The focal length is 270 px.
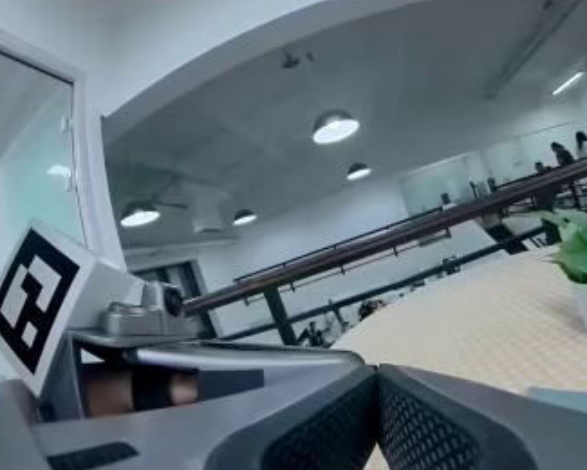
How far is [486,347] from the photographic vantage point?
0.37m

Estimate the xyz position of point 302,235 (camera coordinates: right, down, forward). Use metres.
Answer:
(0.171, 0.018, 5.466)

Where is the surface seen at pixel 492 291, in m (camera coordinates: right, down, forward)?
(0.503, 0.155, 0.570)

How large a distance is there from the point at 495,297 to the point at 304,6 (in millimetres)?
1480

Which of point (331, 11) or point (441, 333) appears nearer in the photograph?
point (441, 333)

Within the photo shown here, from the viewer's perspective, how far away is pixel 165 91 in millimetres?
1447

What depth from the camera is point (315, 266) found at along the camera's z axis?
3.923ft

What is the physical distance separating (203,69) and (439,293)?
1567 mm

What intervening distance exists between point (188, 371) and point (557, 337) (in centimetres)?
49.6

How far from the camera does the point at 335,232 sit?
5.28 metres

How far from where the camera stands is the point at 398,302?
33.13 inches

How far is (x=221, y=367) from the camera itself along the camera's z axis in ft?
0.36

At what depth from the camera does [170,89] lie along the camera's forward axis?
144.7 centimetres

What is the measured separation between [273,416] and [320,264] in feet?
3.70

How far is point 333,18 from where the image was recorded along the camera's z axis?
1.20 metres

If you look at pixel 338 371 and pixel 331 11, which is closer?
pixel 338 371

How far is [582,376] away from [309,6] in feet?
5.32

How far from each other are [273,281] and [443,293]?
0.75m

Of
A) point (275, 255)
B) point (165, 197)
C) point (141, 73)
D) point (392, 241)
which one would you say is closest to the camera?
point (392, 241)

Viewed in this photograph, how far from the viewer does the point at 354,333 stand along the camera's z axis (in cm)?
74.8

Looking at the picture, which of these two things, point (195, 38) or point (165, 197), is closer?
point (195, 38)

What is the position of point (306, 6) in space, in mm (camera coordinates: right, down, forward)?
(-7, -1104, 1115)

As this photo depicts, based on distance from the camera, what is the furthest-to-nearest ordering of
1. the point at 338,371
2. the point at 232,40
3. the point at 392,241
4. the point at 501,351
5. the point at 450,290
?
the point at 232,40
the point at 392,241
the point at 450,290
the point at 501,351
the point at 338,371
